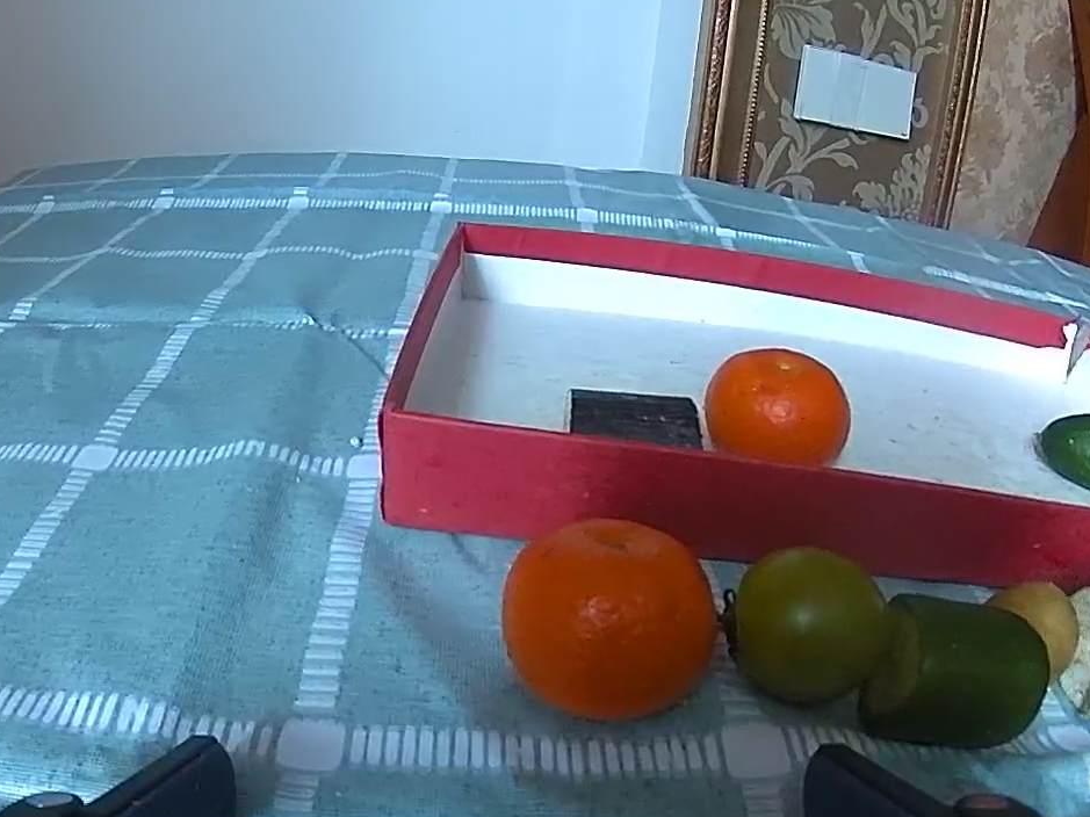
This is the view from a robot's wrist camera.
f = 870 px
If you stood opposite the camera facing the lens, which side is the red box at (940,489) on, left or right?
left
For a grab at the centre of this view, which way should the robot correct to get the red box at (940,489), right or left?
right
